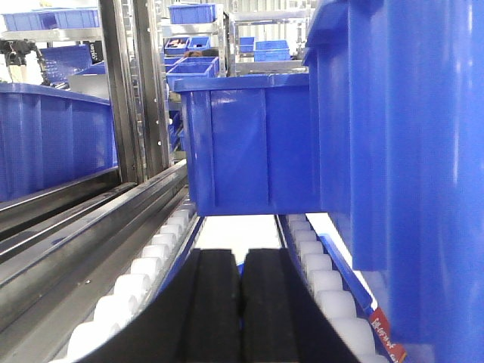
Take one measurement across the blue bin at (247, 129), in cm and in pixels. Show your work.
True size ~ 18.6 cm
Edge pixels: (245, 77), (252, 213)
Apparent size = sqrt((252 - 245)**2 + (213 - 77)**2) = 136 px
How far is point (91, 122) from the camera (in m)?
0.866
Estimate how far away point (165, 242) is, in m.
0.492
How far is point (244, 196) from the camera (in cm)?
50.8
